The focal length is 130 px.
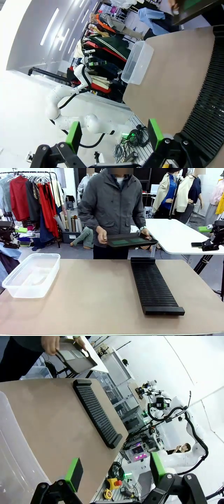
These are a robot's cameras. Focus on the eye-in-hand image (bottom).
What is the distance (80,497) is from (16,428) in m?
0.355

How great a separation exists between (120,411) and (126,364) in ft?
3.403

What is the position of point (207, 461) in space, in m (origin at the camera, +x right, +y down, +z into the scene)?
(1.990, 0.833, 2.019)

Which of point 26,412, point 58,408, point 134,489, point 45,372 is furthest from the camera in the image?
point 45,372

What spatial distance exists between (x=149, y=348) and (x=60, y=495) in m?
3.389

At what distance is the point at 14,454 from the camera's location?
0.963ft

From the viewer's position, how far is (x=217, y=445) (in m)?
2.193

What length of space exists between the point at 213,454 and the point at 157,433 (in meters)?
1.446

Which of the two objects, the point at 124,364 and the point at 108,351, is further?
the point at 108,351

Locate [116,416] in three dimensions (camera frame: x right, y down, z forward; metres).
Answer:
(0.045, -0.049, 1.118)

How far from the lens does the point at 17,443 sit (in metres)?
0.277

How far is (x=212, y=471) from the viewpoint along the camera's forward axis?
1715 mm

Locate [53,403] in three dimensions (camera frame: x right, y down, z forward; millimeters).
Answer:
(-273, -88, 549)

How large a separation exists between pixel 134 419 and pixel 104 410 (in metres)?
1.437

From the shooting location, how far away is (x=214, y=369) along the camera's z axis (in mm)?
2304

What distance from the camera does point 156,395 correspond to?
0.898m

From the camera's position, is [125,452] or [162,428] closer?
[125,452]

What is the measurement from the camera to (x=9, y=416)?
0.863 feet

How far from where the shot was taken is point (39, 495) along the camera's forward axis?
8.5 centimetres

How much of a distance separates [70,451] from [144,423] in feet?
6.258

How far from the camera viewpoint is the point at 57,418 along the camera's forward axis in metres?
0.530

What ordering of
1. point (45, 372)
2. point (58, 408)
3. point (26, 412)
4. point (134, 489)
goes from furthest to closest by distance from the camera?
1. point (45, 372)
2. point (134, 489)
3. point (58, 408)
4. point (26, 412)

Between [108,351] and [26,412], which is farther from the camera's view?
[108,351]
